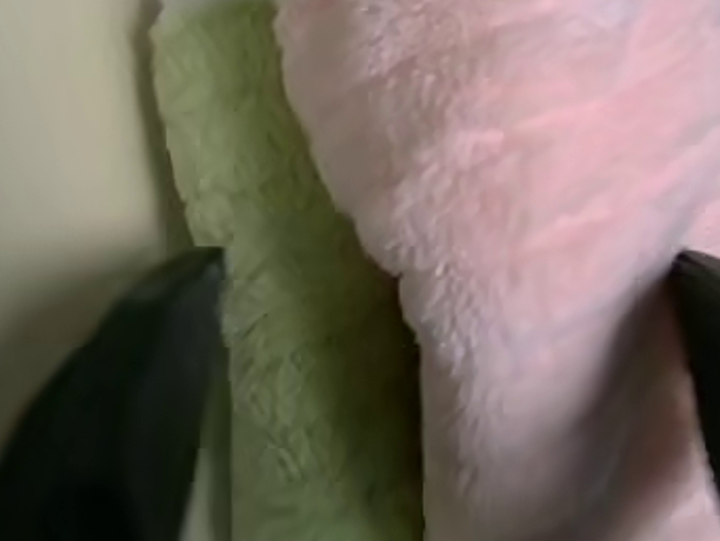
more distant of the surface at x=558, y=342 / the green towel @ x=293, y=371 - The green towel @ x=293, y=371
nearest to cam (the surface at x=375, y=137|the surface at x=255, y=348) - The surface at x=375, y=137
greater camera distance (the surface at x=213, y=137, the surface at x=148, y=304) - The surface at x=213, y=137
the pink towel @ x=577, y=182 observed depth - 11 cm
the surface at x=455, y=270 depth estimate - 11 cm
distance camera to the surface at x=668, y=539 - 12 cm
